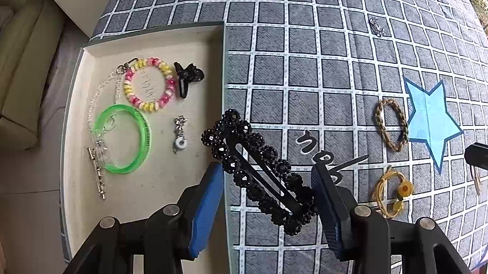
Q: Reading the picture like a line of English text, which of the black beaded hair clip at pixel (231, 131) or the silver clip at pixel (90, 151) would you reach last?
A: the black beaded hair clip
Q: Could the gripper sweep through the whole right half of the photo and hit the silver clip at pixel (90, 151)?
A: no
